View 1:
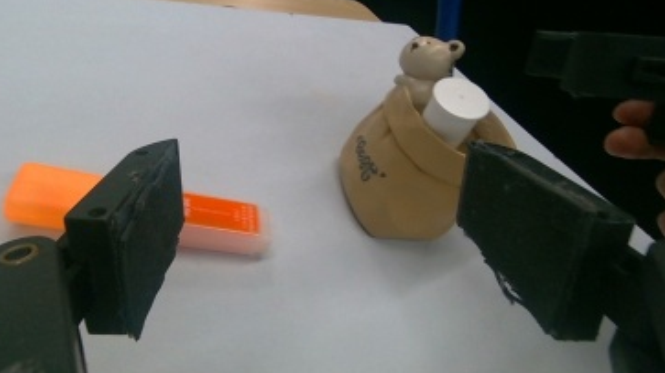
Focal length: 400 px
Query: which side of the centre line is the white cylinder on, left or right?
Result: right
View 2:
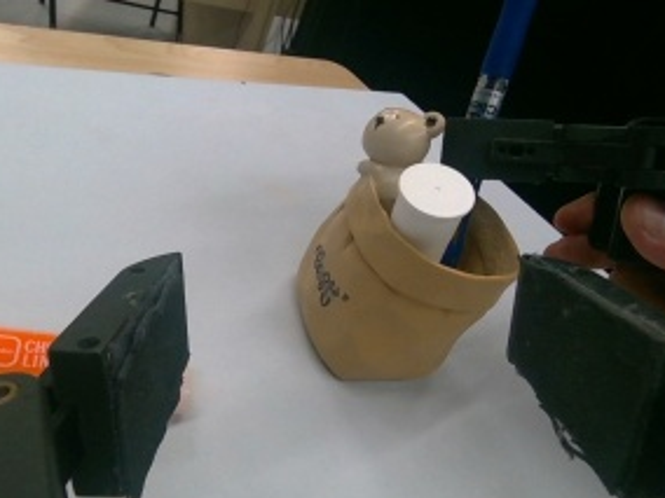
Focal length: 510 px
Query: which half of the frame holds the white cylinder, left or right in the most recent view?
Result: right
